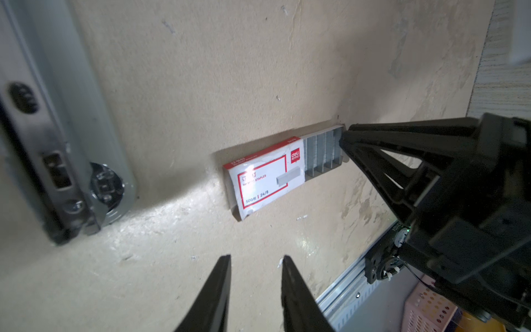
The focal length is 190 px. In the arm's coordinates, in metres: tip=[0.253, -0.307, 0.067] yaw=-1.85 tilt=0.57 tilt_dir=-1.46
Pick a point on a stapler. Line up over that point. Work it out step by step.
Stapler: at (57, 144)
Where the gripper would land: (215, 215)
Offset right in the image ≈ -0.064 m
Offset up in the image ≈ 0.063 m
Image right, in the arm's axes = (cos(yaw), sin(yaw)) = (cos(-1.85), sin(-1.85)) = (-0.276, -0.961)
Image up, in the arm's axes = (-sin(yaw), cos(yaw)) = (0.961, -0.276)
Move = offset right × image right + offset up × image up = -0.064 × (-0.276, -0.961) + 0.063 × (0.961, -0.276) = (0.078, 0.044) m
Target = tip + move = (0.253, -0.307) + (0.078, 0.044) = (0.331, -0.263) m
Length of the move = √(0.078² + 0.044²) = 0.090 m
Lined up before the move (within 0.02 m)? 0.090 ≥ 0.02, so no
